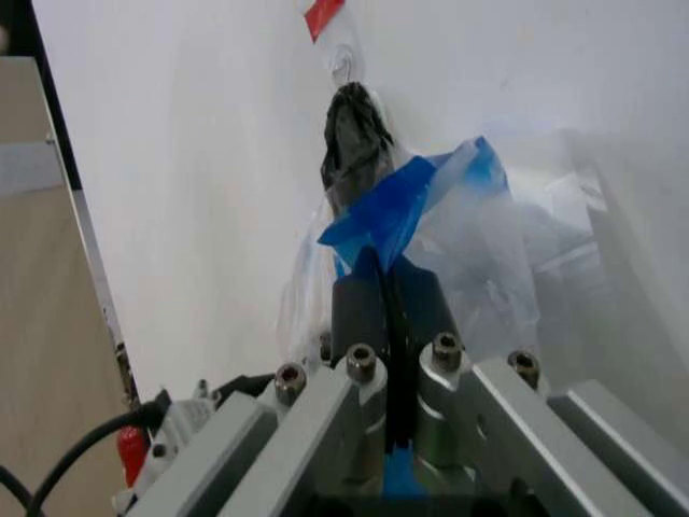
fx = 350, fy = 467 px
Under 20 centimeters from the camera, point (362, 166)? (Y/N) N
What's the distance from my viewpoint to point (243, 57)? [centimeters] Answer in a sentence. From the viewpoint of this photo, point (243, 57) is 42.4 centimeters away.
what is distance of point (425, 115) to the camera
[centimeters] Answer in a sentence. The distance from the camera to point (425, 115) is 29.7 centimeters.
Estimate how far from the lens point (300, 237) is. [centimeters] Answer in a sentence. Looking through the camera, point (300, 237) is about 41.0 centimeters away.
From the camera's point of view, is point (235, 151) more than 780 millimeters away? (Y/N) N
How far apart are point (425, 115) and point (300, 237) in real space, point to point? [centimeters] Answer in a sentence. In the real scene, point (425, 115) and point (300, 237) are separated by 17.9 centimeters, point to point.
